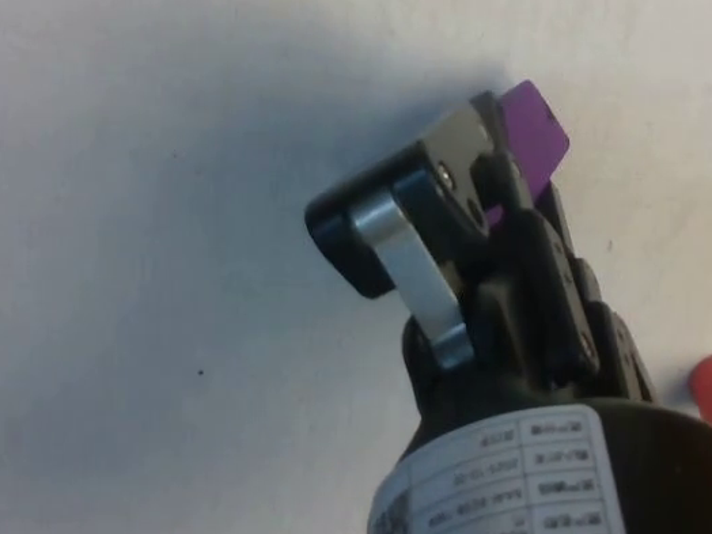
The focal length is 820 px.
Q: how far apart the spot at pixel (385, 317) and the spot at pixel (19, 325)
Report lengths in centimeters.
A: Approximately 14.0 cm.
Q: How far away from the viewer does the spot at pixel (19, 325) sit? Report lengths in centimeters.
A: Approximately 32.1 cm.
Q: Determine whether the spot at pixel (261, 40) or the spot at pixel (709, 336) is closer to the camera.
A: The spot at pixel (261, 40).
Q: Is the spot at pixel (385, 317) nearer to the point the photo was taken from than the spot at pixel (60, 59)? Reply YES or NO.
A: NO.
